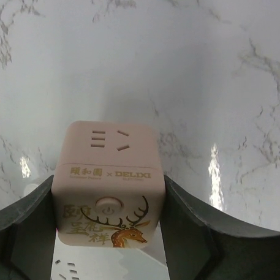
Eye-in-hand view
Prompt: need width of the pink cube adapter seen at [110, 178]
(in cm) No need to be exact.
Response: 5 cm

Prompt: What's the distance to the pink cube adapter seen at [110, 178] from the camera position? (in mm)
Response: 114 mm

